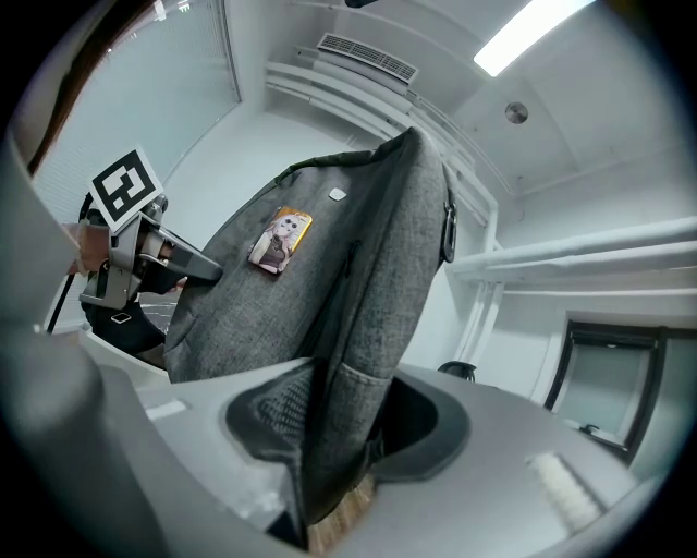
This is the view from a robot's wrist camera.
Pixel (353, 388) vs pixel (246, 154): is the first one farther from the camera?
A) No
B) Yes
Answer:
A
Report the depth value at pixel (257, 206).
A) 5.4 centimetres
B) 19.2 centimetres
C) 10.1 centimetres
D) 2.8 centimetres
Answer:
B
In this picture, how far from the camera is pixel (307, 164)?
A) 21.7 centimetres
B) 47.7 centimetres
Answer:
A
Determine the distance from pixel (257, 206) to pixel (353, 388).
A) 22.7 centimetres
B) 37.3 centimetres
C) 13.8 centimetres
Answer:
A
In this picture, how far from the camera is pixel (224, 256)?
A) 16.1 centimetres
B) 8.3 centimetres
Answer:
A
